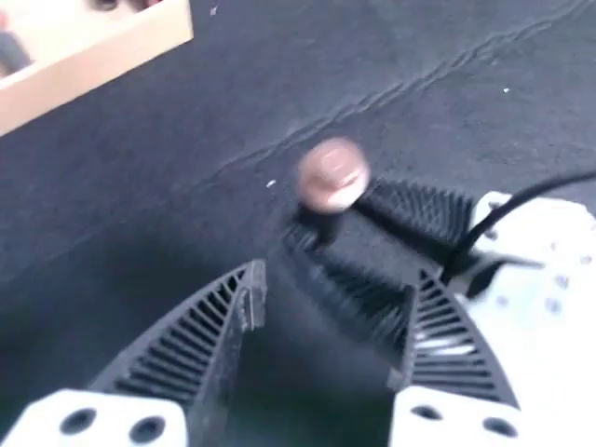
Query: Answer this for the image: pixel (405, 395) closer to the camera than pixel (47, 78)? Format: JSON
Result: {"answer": true}
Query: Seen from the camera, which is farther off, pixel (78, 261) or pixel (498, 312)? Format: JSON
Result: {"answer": "pixel (78, 261)"}
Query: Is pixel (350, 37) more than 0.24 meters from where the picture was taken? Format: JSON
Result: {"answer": true}
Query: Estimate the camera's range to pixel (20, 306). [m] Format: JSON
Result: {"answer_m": 0.247}
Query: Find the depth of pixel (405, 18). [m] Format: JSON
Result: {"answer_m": 0.329}
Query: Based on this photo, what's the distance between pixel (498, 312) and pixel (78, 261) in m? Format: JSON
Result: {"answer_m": 0.232}
